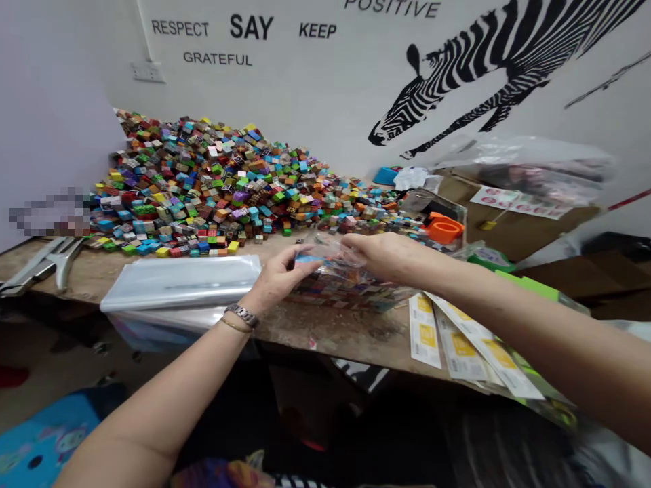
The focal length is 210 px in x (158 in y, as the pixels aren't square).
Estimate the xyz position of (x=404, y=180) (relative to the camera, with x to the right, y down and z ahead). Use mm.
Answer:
(387, -437, 1234)

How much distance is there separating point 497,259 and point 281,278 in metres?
0.673

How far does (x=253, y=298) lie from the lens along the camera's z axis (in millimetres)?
273

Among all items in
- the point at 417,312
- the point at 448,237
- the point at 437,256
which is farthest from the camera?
the point at 448,237

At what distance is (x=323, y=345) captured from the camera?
1.177 ft

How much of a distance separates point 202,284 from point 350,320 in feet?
0.978

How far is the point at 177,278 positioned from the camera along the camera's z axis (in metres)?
0.364

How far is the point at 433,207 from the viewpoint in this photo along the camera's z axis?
3.472 feet

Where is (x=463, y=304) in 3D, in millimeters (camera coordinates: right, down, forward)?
(115, 70, 221)

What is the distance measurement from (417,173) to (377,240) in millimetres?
1124

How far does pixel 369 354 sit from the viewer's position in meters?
0.372

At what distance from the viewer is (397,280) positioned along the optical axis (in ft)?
0.804

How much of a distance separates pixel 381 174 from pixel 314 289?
1.153m

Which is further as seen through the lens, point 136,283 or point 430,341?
point 430,341

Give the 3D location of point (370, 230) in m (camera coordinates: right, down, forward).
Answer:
(0.127, -0.056, 0.703)

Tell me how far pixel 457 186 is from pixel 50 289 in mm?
1418

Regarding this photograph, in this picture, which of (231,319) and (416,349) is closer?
(231,319)

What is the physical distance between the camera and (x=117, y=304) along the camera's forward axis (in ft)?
0.931

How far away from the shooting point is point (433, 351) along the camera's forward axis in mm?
421

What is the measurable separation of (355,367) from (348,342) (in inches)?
23.36

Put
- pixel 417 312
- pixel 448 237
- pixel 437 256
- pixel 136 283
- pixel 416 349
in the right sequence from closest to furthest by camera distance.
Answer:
pixel 437 256, pixel 136 283, pixel 416 349, pixel 417 312, pixel 448 237

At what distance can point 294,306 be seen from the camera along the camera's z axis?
407 millimetres
